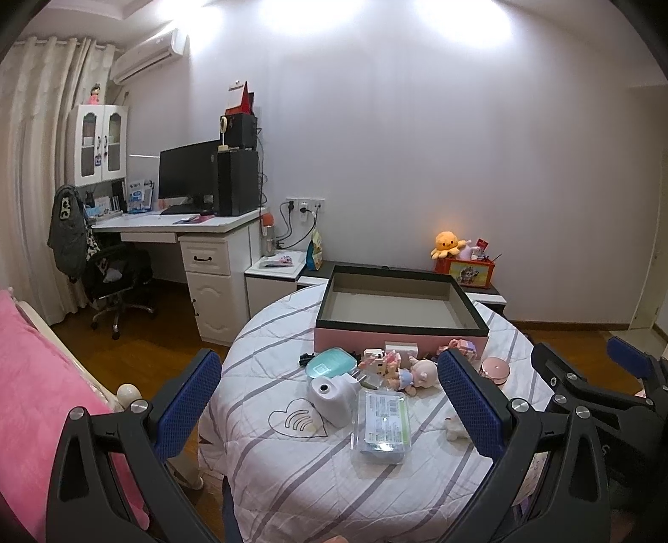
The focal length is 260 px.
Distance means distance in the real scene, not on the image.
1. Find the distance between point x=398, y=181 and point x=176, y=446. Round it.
Around 159 cm
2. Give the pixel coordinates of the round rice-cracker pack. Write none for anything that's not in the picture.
none
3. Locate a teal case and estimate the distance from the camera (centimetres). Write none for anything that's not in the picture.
x=329, y=364, 33 cm
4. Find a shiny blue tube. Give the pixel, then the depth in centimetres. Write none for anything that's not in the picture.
none
